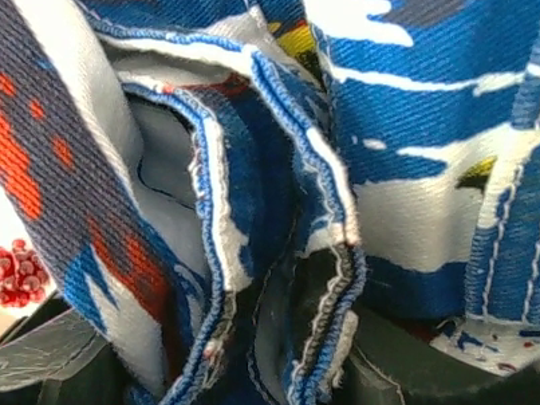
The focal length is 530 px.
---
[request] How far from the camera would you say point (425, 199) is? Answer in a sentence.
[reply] Point (425, 199) appears at a camera distance of 9.1 cm.
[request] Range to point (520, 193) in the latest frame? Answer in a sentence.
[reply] Relative to the camera, point (520, 193) in the latest frame sits at a depth of 8.5 cm.
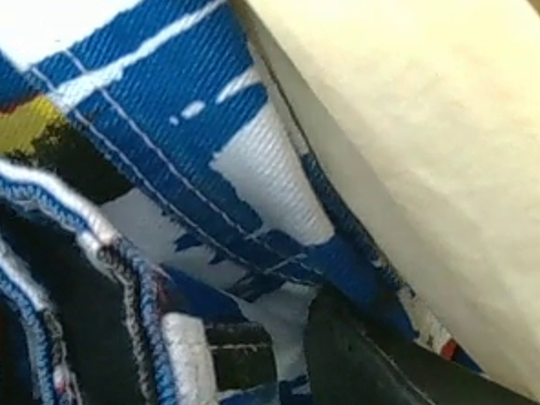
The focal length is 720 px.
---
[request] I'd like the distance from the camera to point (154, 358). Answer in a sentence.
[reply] Looking through the camera, point (154, 358) is about 9.2 cm away.
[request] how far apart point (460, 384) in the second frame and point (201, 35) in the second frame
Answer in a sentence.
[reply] Going straight from point (460, 384) in the second frame to point (201, 35) in the second frame covers 5.7 cm.
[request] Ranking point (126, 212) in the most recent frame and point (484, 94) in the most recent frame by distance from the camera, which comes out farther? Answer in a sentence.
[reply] Between point (126, 212) in the most recent frame and point (484, 94) in the most recent frame, the object deeper in the scene is point (126, 212) in the most recent frame.
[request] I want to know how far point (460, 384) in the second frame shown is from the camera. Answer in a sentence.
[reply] Point (460, 384) in the second frame shown appears at a camera distance of 9.6 cm.
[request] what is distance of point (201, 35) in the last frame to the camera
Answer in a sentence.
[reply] Seen from the camera, point (201, 35) in the last frame lies at a depth of 9.6 cm.
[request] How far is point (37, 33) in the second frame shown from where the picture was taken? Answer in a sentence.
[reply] Point (37, 33) in the second frame shown sits 9.4 cm from the camera.
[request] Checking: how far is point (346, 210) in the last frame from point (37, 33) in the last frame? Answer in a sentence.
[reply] Taking depth into account, point (346, 210) in the last frame and point (37, 33) in the last frame are 5.2 cm apart.
